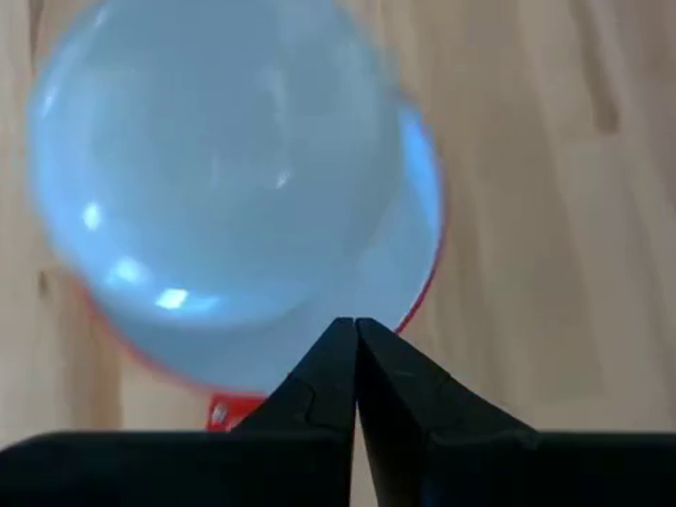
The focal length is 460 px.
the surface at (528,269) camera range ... 278 millimetres
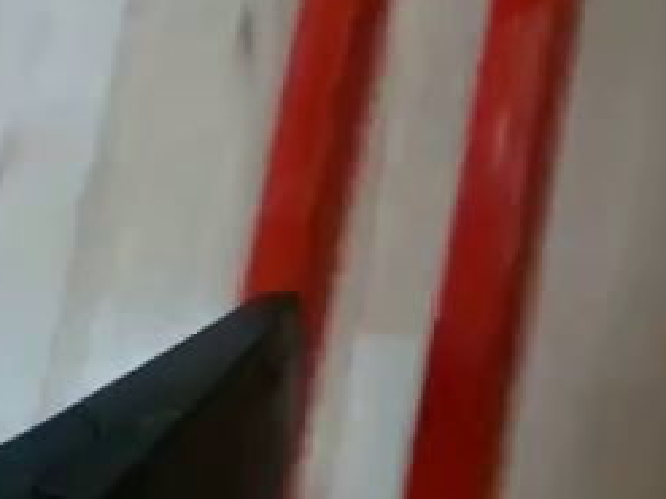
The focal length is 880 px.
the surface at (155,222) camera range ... 205 millimetres
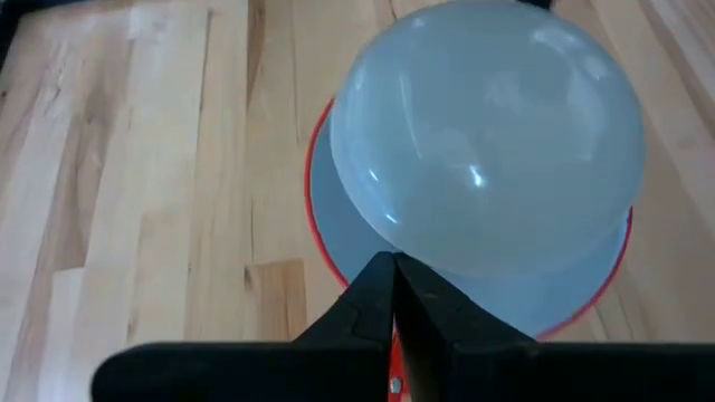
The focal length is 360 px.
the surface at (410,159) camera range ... 108 millimetres
